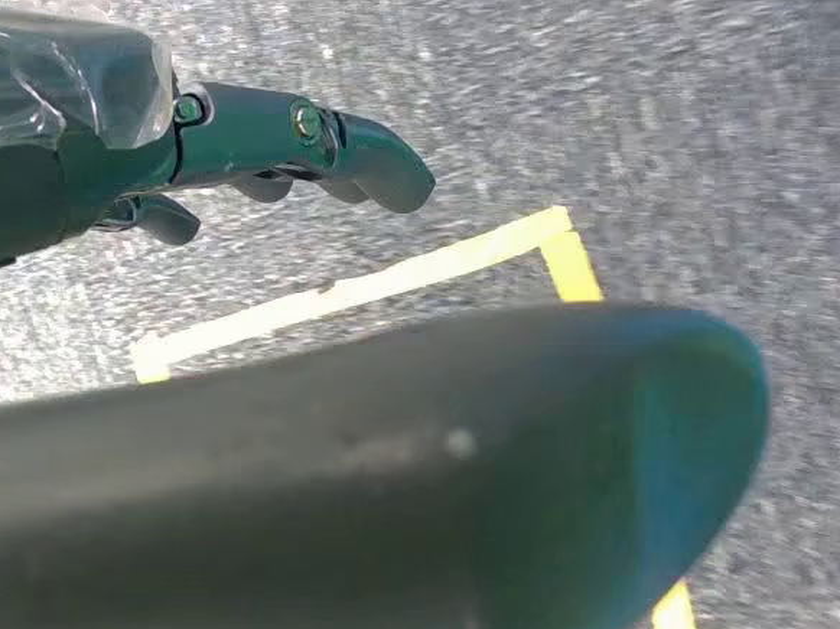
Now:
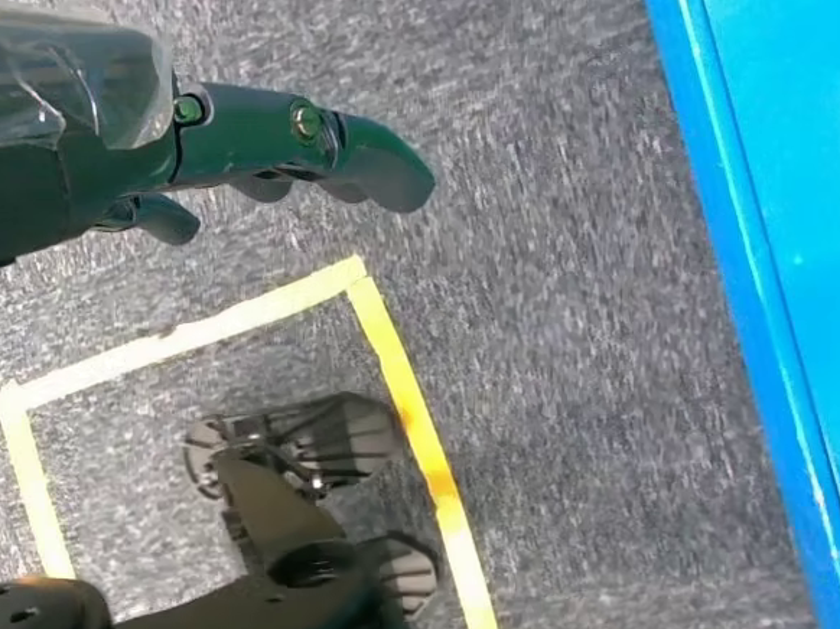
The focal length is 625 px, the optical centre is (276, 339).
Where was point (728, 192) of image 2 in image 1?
out of view
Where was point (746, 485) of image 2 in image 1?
out of view
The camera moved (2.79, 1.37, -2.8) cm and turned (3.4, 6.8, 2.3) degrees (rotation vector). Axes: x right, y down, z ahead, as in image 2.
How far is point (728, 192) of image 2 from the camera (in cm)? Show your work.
Same point in image 1: out of view, so can't triangulate
Depth by eye ≈ 26.6 cm
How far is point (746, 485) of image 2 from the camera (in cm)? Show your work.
Same point in image 1: out of view, so can't triangulate
Depth by eye ≈ 46.5 cm
